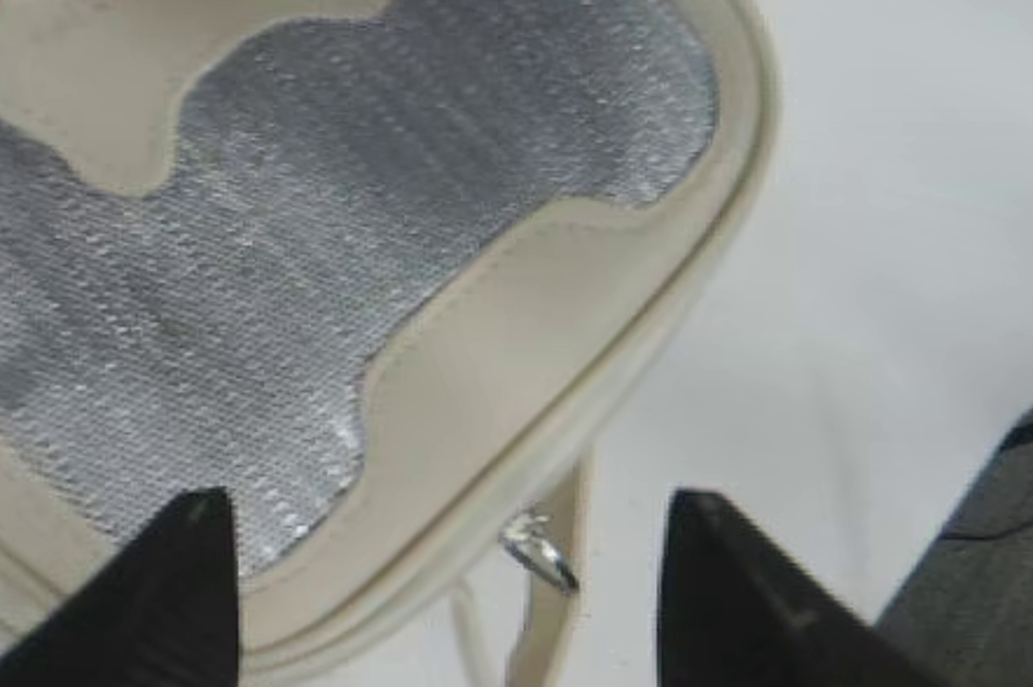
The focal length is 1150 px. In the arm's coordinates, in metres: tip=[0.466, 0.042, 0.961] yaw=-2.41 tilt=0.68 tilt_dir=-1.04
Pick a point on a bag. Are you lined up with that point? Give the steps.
Bag: pixel (312, 195)
Where the gripper would land, going straight down: (385, 597)
Error right in the image ≈ -0.013 m
Error up in the image ≈ 0.064 m
Image right, in the arm's axes = (cos(yaw), sin(yaw)) = (cos(-2.41), sin(-2.41)) = (-0.744, -0.668)
Image up, in the arm's axes = (-sin(yaw), cos(yaw)) = (0.668, -0.744)
Move = error right × image right + error up × image up = -0.013 × (-0.744, -0.668) + 0.064 × (0.668, -0.744) = (0.052, -0.039) m
New position = tip + move = (0.466, 0.042) + (0.052, -0.039) = (0.518, 0.003) m
Distance to move = √(0.052² + (-0.039)²) = 0.065 m
Lined up (within 0.02 m)? 0.065 ≥ 0.02, so no
